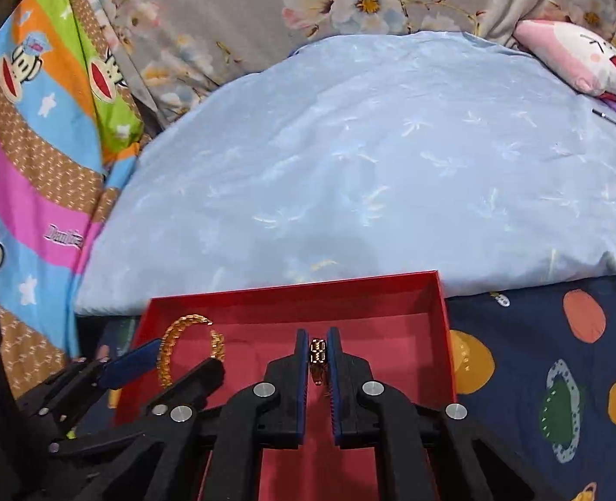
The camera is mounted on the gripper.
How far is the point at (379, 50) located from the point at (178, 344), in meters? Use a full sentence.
The vector from the point at (379, 50) to the point at (178, 344) has a length of 0.781 m.

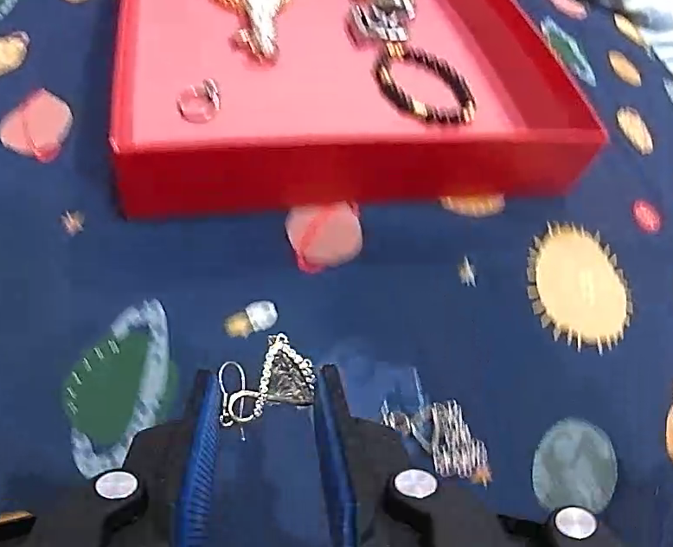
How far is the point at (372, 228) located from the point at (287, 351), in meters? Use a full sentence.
The vector from the point at (372, 228) to the point at (287, 351) has a length of 0.076 m.

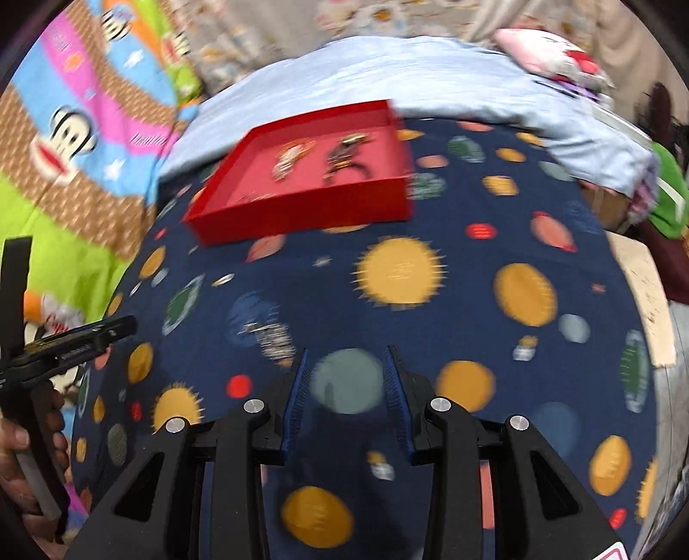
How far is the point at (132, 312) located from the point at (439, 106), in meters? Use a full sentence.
The vector from the point at (132, 312) to the point at (439, 106) has a length of 0.543 m.

